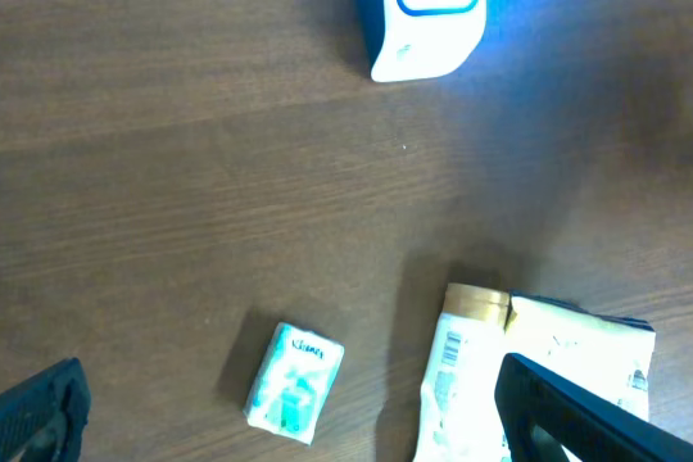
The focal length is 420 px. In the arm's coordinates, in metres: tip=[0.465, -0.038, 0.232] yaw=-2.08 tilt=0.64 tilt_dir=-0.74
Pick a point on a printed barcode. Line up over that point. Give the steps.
Printed barcode: pixel (454, 339)
Spot straight below the gripper: (241, 322)
Error right in the image ≈ 0.169 m
Error up in the image ≈ -0.011 m
Image right, in the arm's axes = (cos(yaw), sin(yaw)) = (cos(-2.08), sin(-2.08)) = (-0.487, -0.873)
Image up, in the arm's axes = (-sin(yaw), cos(yaw)) = (0.873, -0.487)
Move = error right × image right + error up × image up = 0.169 × (-0.487, -0.873) + (-0.011) × (0.873, -0.487) = (-0.092, -0.142) m
Goal = tip + move = (0.465, -0.038) + (-0.092, -0.142) = (0.373, -0.180) m
Length of the move = √((-0.092)² + (-0.142)²) = 0.169 m
Lined up before moving (within 0.02 m)? 0.169 ≥ 0.02, so no
